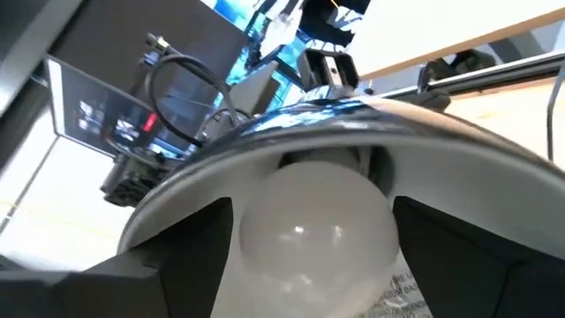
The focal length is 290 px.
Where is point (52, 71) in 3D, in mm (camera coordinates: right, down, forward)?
(-623, -235, 746)

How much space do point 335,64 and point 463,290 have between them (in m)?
0.221

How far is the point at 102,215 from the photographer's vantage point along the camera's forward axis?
7.829 ft

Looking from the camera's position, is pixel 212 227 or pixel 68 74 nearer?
pixel 212 227

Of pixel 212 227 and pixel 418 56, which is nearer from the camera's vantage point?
pixel 212 227

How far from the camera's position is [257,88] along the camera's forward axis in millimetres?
958

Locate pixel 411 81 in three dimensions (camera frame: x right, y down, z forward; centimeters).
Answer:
(30.6, -19.3, 70.1)

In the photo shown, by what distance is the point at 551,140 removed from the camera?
34.5 cm

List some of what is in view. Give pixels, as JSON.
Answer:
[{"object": "bulb", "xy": [314, 224]}]

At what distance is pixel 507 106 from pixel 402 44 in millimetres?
381

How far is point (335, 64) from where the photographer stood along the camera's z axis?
254 mm

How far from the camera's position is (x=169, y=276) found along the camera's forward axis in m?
0.061

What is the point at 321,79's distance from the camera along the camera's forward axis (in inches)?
9.93

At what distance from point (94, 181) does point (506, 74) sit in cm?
277.2

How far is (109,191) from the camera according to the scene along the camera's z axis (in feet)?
1.365

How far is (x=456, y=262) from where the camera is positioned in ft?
0.232

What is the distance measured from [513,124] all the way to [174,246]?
18.72 inches

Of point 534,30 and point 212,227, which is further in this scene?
point 534,30
